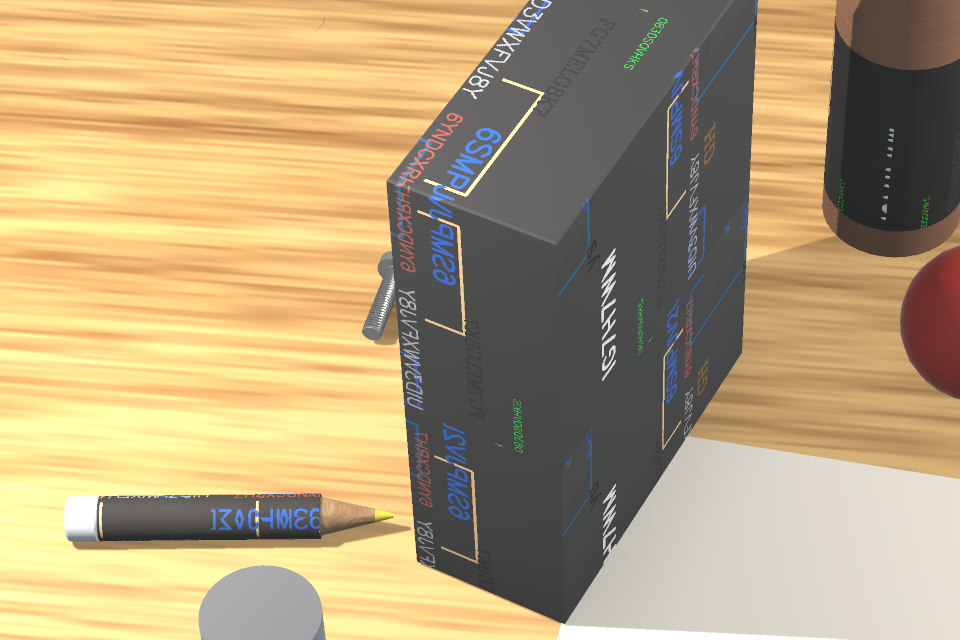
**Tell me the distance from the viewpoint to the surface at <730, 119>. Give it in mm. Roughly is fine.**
About 1073 mm.

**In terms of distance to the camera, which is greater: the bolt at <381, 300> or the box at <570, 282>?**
The bolt.

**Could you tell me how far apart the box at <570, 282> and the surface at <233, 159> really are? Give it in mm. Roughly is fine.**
About 323 mm.

